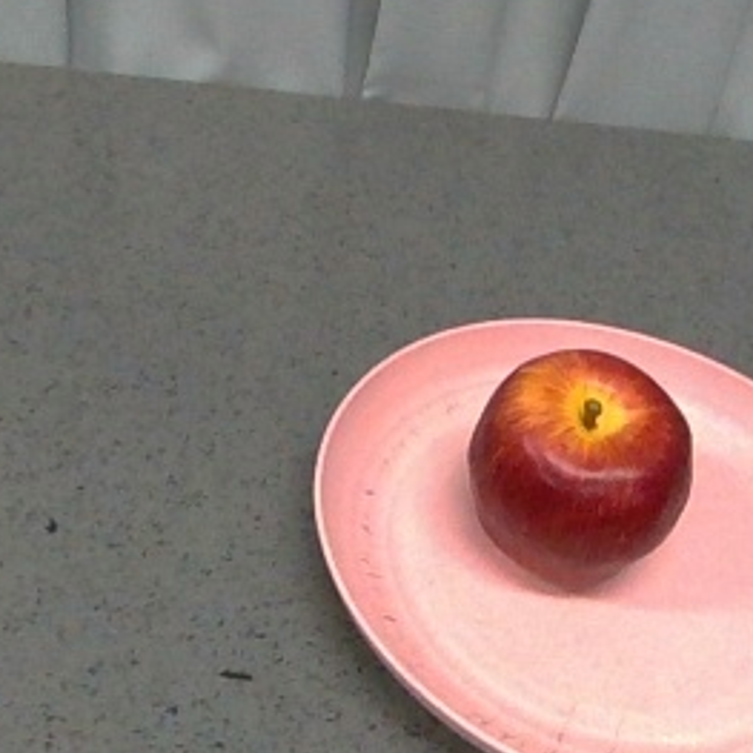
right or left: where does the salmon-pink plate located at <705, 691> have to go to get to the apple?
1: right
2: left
2
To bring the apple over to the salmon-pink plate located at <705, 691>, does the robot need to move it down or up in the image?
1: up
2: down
2
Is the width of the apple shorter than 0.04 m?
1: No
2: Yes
1
